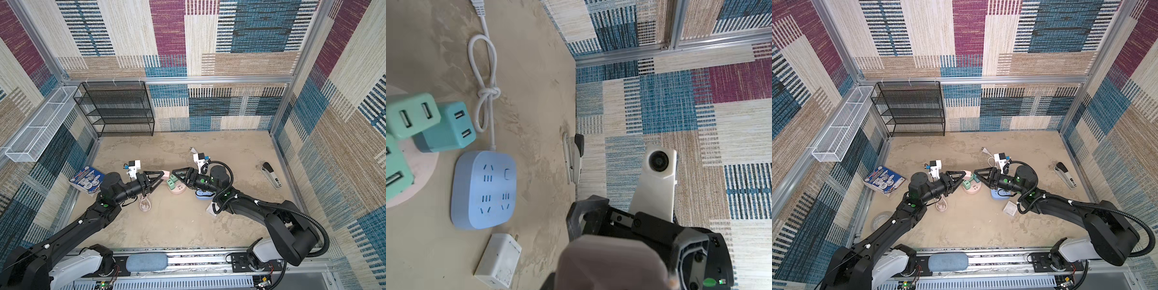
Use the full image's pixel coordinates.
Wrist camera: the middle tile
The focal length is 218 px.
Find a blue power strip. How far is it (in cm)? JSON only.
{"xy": [483, 189], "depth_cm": 29.3}
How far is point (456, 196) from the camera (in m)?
0.272
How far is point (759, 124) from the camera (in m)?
0.731
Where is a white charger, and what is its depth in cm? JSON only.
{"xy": [498, 260], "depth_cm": 31.4}
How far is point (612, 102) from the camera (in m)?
0.844
